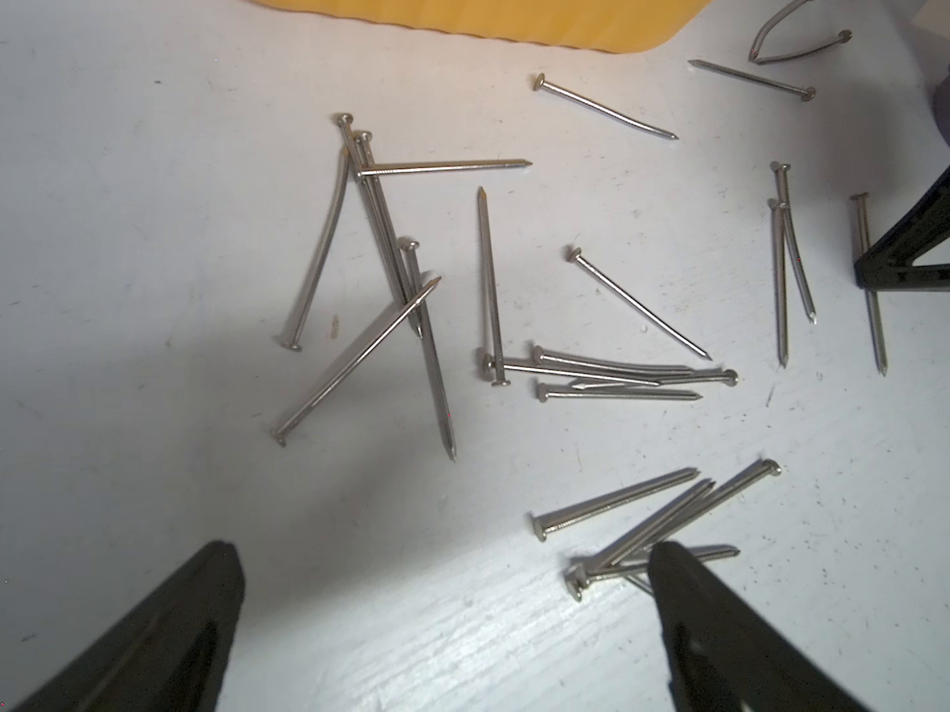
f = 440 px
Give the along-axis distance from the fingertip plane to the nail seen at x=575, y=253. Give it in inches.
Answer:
4.2 in
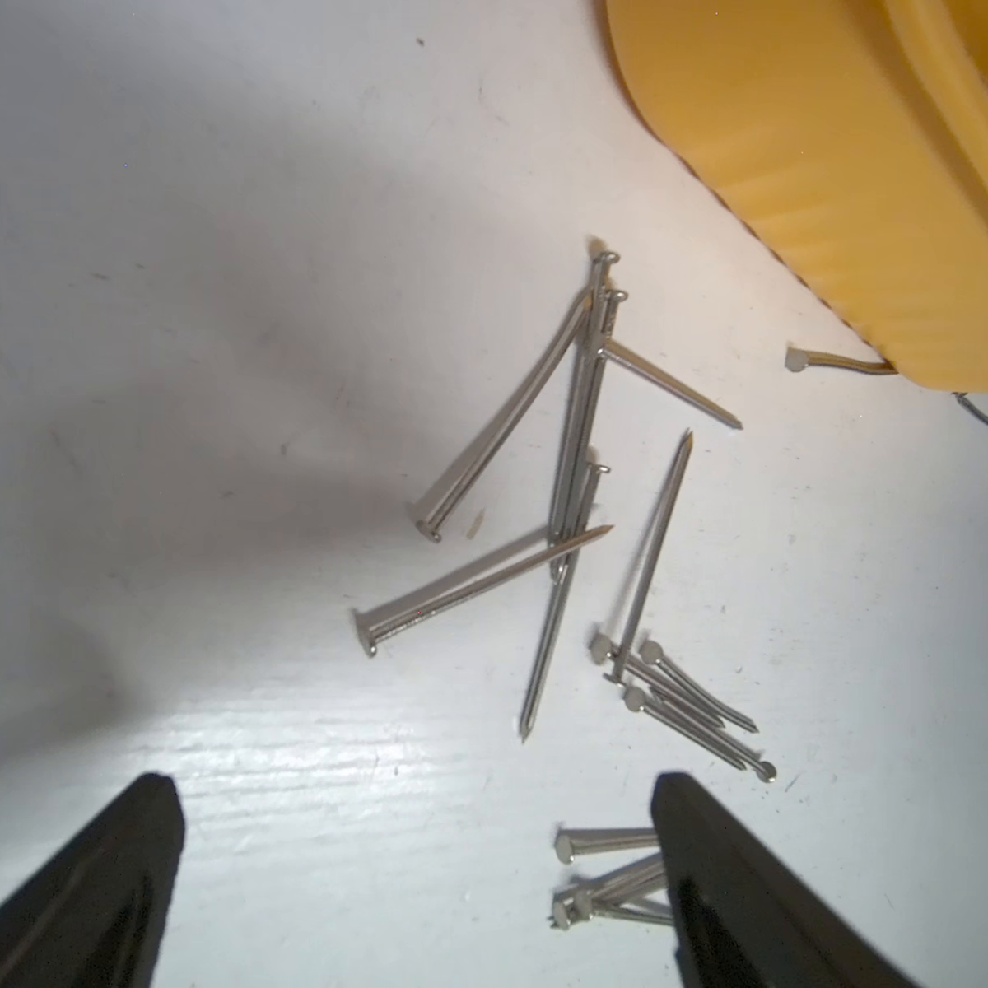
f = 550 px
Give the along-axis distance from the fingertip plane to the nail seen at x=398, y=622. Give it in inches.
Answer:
1.6 in
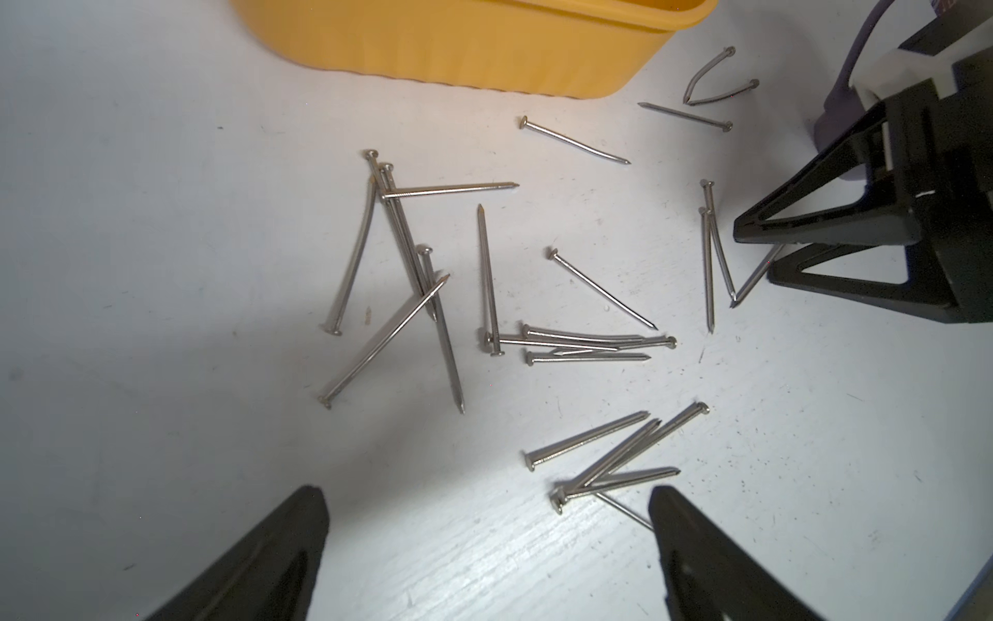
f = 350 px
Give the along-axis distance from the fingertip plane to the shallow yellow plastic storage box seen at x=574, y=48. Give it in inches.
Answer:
5.6 in
